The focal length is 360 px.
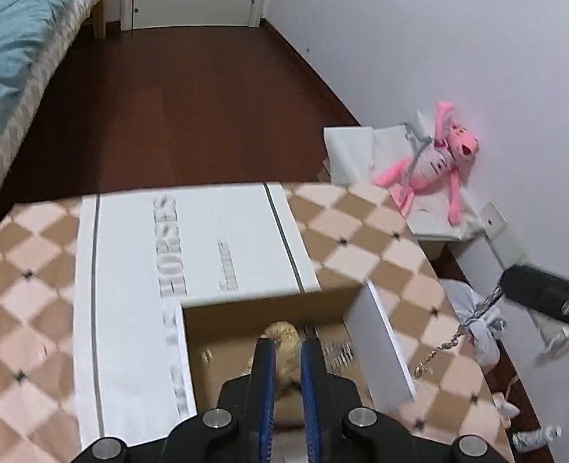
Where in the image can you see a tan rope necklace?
[283,340]

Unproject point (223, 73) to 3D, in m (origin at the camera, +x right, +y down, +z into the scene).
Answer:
(-0.309, -0.807, 1.677)

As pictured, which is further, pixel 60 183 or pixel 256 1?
pixel 256 1

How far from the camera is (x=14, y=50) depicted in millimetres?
496

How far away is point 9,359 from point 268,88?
1.62m

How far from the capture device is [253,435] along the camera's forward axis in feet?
0.23

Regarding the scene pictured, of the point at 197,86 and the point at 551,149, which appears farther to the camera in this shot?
the point at 197,86

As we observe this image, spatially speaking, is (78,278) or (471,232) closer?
(78,278)

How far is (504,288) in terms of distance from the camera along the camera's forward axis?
5.85 inches

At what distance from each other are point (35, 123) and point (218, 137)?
80.1 cm

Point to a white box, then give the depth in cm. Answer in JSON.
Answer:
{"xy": [387, 344], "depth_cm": 29.8}

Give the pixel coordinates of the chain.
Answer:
(458, 334)

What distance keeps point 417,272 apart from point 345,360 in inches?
6.74

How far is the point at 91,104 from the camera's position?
131.3 centimetres

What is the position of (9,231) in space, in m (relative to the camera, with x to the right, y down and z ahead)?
(-0.348, -0.006, 0.355)

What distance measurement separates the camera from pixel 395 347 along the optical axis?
28.9cm

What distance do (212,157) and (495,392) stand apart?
3.870 ft

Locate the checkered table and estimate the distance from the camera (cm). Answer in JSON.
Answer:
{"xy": [20, 325], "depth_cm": 28.9}

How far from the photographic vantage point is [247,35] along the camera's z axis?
2121 millimetres

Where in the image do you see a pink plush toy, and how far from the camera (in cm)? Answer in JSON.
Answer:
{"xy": [435, 164], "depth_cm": 90.2}

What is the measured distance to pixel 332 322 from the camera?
37.1 centimetres

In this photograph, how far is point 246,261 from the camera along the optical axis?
40.4cm
